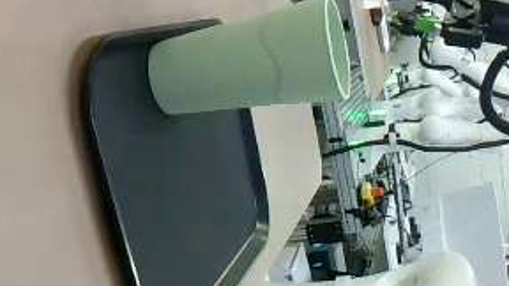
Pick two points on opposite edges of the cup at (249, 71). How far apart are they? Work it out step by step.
Real size ≈ 6.8 cm
Endpoints: (239, 22), (257, 105)
Size in the image = √((257 - 239)² + (105 - 22)²) = 85 px
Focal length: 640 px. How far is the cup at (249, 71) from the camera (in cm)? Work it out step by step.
Depth = focal length × real size / size in the image = 640 × 6.8 / 85 = 51.2 cm
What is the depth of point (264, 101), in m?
0.518
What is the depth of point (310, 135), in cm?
110.1
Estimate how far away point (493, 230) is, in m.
2.533
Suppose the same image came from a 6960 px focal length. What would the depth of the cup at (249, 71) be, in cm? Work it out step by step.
Depth = focal length × real size / size in the image = 6960 × 6.8 / 85 = 556.8 cm
